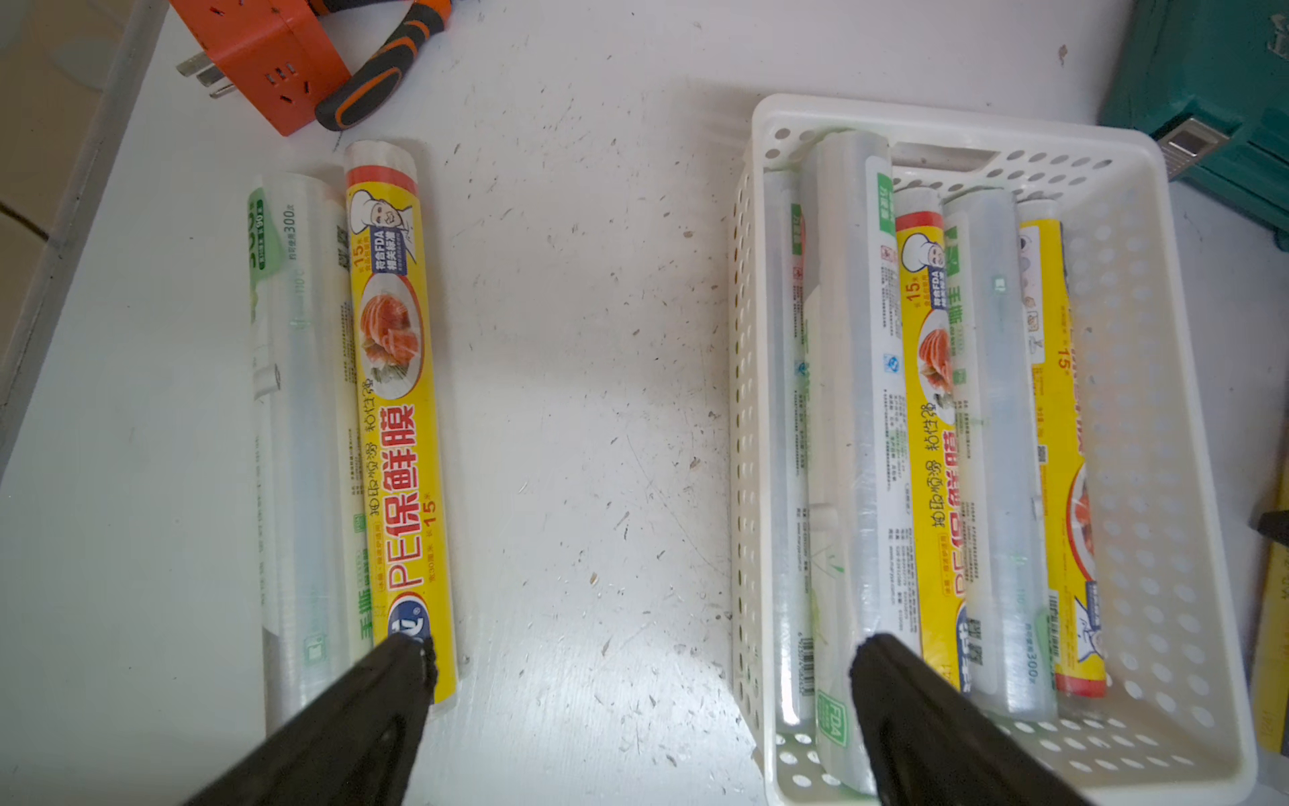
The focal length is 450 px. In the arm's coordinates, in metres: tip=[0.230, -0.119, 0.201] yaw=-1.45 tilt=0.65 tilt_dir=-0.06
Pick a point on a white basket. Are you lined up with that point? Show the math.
White basket: at (1170, 745)
Spot straight below the gripper: (601, 541)
Error right in the image ≈ 0.301 m
Error up in the image ≈ -0.097 m
Image right, in the arm's axes = (cos(yaw), sin(yaw)) = (cos(-1.45), sin(-1.45)) = (0.121, -0.993)
Image up, in the arm's axes = (-sin(yaw), cos(yaw)) = (0.993, 0.121)
Move = error right * image right + error up * image up = 0.301 * (0.121, -0.993) + (-0.097) * (0.993, 0.121) = (-0.060, -0.311) m
Goal = tip + move = (0.230, -0.119) + (-0.060, -0.311) = (0.170, -0.430) m
Distance to move = sqrt((-0.060)^2 + (-0.311)^2) = 0.317 m
Lined up (within 0.02 m)? 0.317 >= 0.02, so no
